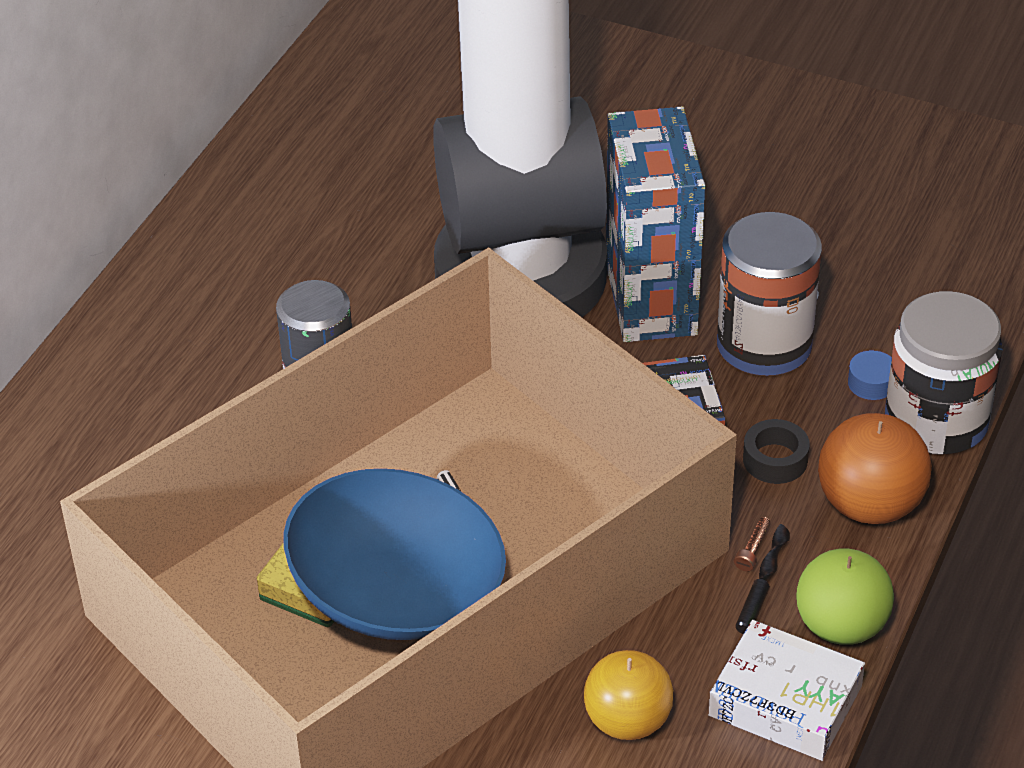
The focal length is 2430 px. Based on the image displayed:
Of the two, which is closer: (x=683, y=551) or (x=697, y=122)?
(x=683, y=551)

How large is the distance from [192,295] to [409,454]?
25.5 cm

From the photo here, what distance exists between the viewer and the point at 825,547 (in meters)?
1.75

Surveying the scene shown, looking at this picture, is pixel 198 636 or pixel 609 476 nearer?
pixel 198 636

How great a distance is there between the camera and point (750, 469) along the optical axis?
5.892 feet

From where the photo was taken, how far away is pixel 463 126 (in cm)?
183.9

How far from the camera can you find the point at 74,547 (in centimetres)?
165.5

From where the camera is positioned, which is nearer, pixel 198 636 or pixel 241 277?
pixel 198 636

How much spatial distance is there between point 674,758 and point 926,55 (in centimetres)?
204.4

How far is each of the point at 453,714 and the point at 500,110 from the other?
0.46 m

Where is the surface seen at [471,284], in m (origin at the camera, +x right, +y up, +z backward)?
(-0.030, 0.074, -1.802)

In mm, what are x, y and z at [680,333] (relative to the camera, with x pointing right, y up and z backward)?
(132, 40, -1901)

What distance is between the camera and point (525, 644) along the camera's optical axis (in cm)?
162.1

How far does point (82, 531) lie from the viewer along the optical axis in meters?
1.62

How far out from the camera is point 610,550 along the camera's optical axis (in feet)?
5.35

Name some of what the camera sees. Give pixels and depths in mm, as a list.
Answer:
- bowl (392, 551): 1715 mm

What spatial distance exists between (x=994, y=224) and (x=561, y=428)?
1.398 ft

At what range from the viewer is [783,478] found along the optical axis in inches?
70.41
